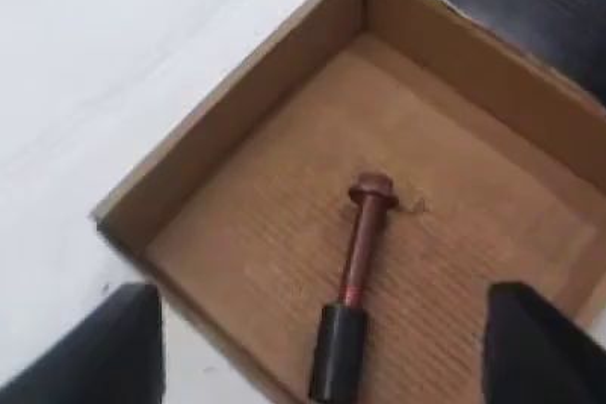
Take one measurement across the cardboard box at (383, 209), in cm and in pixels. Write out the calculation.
True size ≈ 15.9 cm
Edge pixels: (257, 384), (504, 44)
Size in the image = sqrt((504 - 257)^2 + (384 - 44)^2) = 420 px
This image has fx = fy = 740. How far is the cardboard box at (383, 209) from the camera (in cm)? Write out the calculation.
Distance = focal length * true size / size in the image = 740 * 15.9 / 420 = 28.0 cm
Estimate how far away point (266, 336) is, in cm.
28.4
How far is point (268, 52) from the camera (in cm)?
29.1
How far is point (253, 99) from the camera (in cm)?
30.3
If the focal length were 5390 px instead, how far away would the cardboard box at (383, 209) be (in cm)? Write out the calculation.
Distance = focal length * true size / size in the image = 5390 * 15.9 / 420 = 204.1 cm
